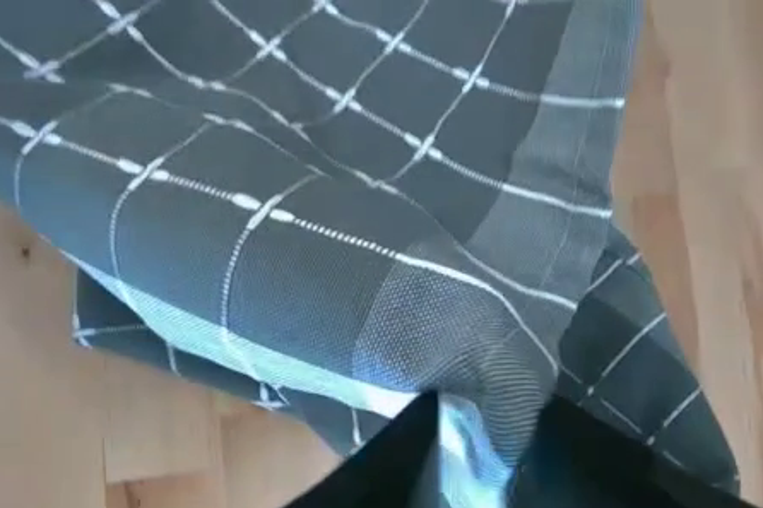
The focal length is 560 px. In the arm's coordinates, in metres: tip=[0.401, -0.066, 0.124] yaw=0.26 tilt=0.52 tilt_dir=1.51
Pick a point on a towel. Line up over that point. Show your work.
Towel: at (478, 419)
Going straight down, the gripper lands at: (489, 409)
Gap right in the image ≈ -0.004 m
Gap up in the image ≈ -0.001 m
Image right, in the arm's axes = (cos(yaw), sin(yaw)) = (cos(0.26), sin(0.26)) = (0.966, 0.257)
Image up, in the arm's axes = (-sin(yaw), cos(yaw)) = (-0.257, 0.966)
Move = gap right · image right + gap up · image up = -0.004 · (0.966, 0.257) + (-0.001) · (-0.257, 0.966) = (-0.004, -0.002) m
Target = tip + move = (0.401, -0.066) + (-0.004, -0.002) = (0.397, -0.068) m
Length of the move = √((-0.004)² + (-0.002)²) = 0.004 m
Lined up before moving (within 0.02 m)? 0.004 < 0.02, so yes
